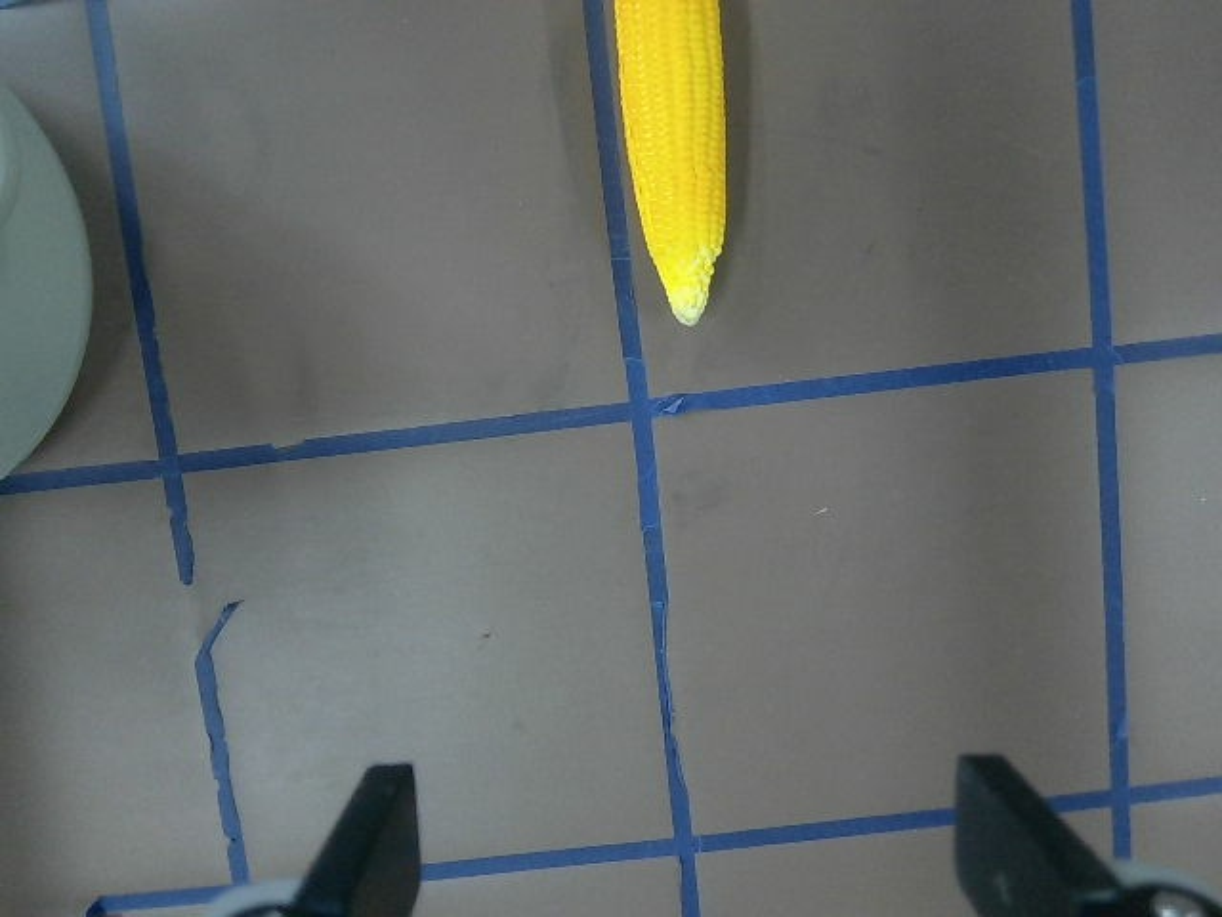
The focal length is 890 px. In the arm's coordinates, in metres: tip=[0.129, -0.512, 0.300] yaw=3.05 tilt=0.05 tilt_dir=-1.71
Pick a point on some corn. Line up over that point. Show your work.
Corn: pixel (669, 39)
Spot straight below the gripper: (642, 540)
Error right in the picture ≈ 0.015 m
Error up in the picture ≈ 0.231 m
Picture right, in the arm's axes = (cos(yaw), sin(yaw)) = (cos(3.05), sin(3.05)) = (-0.996, 0.091)
Picture up, in the arm's axes = (-sin(yaw), cos(yaw)) = (-0.091, -0.996)
Move = error right × picture right + error up × picture up = 0.015 × (-0.996, 0.091) + 0.231 × (-0.091, -0.996) = (-0.036, -0.229) m
Target = tip + move = (0.129, -0.512) + (-0.036, -0.229) = (0.093, -0.741) m
Distance to move = √((-0.036)² + (-0.229)²) = 0.232 m
Lined up before moving (within 0.02 m)? 0.232 ≥ 0.02, so no
